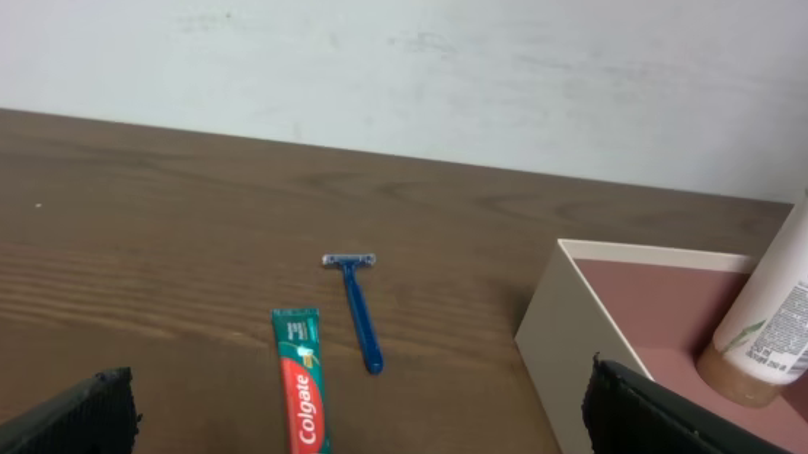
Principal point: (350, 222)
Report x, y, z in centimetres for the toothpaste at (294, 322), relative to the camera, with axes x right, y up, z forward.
(-3.9, -6.9, 32.5)
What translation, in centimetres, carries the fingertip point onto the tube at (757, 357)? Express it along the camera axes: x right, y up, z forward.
(26.4, -5.4, 20.8)
